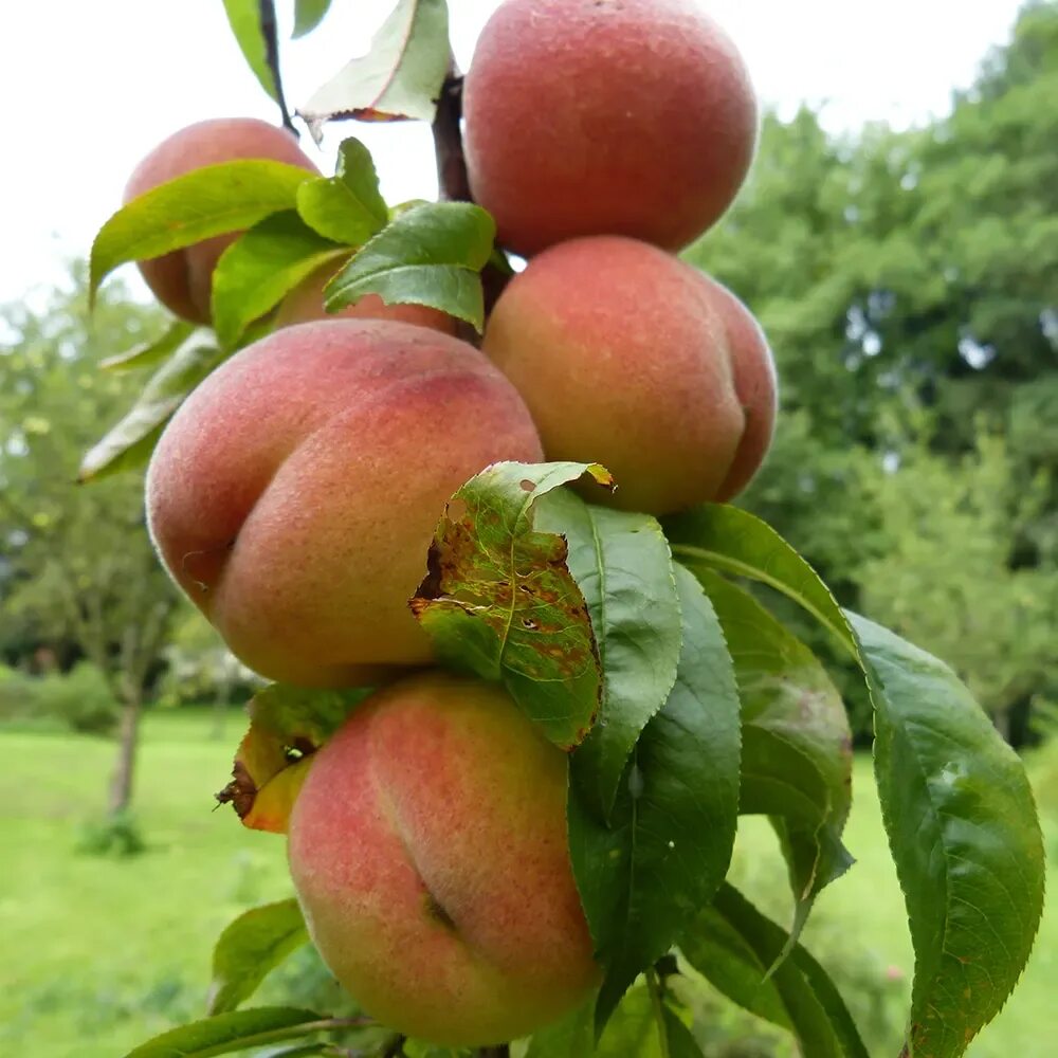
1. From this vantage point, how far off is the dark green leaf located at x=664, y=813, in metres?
0.299 m
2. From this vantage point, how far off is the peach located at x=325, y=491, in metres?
0.305 m
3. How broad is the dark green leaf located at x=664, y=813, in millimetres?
31 mm
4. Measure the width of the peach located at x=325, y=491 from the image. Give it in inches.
2.7 in
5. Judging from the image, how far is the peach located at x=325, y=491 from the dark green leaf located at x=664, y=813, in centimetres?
8.6 cm
